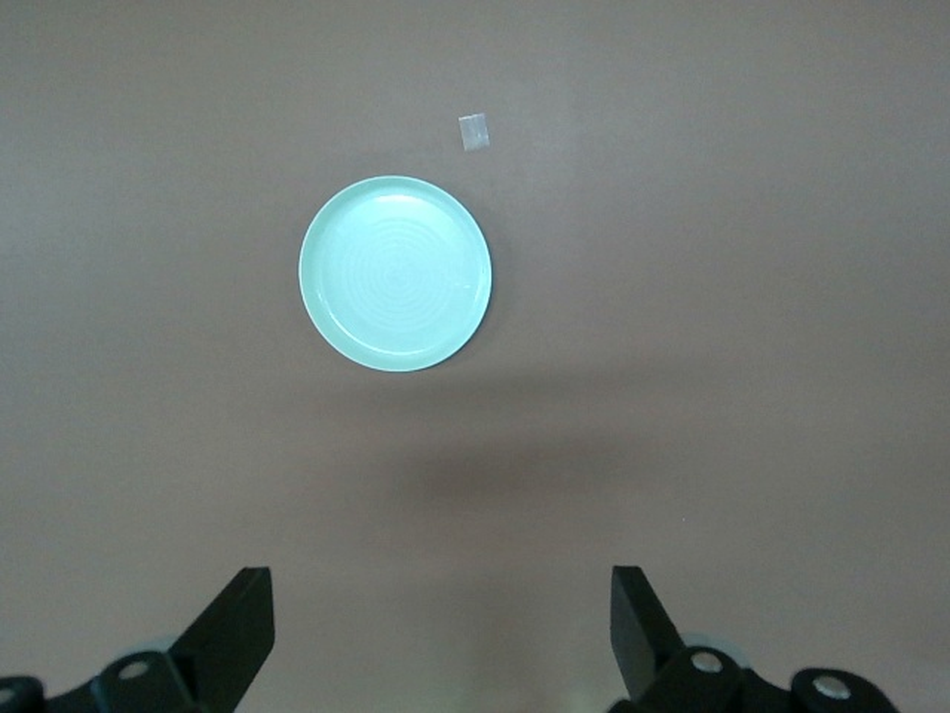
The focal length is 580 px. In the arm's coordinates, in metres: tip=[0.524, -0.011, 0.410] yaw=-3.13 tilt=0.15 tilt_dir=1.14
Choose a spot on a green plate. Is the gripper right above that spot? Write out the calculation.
Green plate: at (394, 253)
Going straight down, the gripper lands at: (494, 333)
Gap right in the picture ≈ -0.096 m
Gap up in the picture ≈ 0.080 m
Picture right, in the arm's axes = (cos(yaw), sin(yaw)) = (cos(-3.13), sin(-3.13)) = (-1.000, -0.012)
Picture up, in the arm's axes = (-sin(yaw), cos(yaw)) = (0.012, -1.000)
Move = gap right × picture right + gap up × picture up = -0.096 × (-1.000, -0.012) + 0.080 × (0.012, -1.000) = (0.097, -0.079) m
New position = tip + move = (0.524, -0.011) + (0.097, -0.079) = (0.621, -0.090) m
Length of the move = √(0.097² + (-0.079)²) = 0.125 m
Lined up (within 0.02 m)? 0.125 ≥ 0.02, so no
